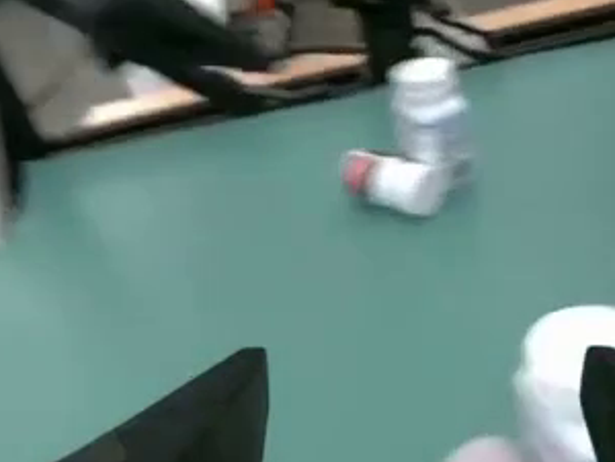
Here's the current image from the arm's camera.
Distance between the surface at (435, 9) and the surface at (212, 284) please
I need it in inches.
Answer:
13.3 inches
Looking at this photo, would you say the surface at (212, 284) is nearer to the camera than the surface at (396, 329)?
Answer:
no
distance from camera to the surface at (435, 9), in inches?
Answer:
23.8 inches
